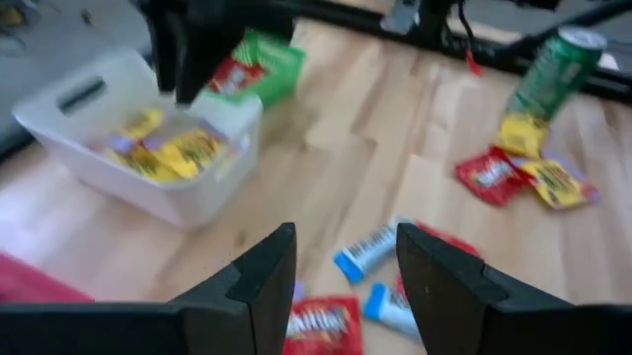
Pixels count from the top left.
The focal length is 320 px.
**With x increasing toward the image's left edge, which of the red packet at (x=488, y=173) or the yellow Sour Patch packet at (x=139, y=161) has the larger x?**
The yellow Sour Patch packet.

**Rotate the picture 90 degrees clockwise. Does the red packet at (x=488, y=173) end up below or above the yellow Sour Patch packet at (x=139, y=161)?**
Below.

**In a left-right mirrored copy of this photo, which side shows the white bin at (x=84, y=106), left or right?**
Right.

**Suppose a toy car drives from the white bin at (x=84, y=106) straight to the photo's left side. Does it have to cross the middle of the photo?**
No.

